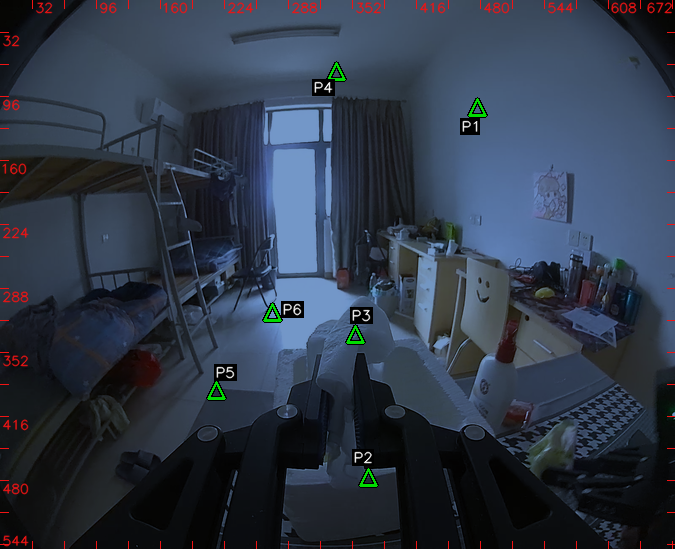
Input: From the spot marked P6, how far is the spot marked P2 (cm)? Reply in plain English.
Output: About 264 cm, straight-line.
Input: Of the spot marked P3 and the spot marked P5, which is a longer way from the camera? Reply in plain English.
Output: The spot marked P5 is the farther one.
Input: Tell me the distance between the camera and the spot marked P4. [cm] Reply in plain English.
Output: About 261 cm.
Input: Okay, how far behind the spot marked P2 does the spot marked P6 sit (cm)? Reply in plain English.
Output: 254 cm.
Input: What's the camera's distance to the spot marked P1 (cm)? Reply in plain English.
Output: Roughly 161 cm.
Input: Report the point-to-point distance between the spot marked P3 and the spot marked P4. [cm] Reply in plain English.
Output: I'd say 398 cm.
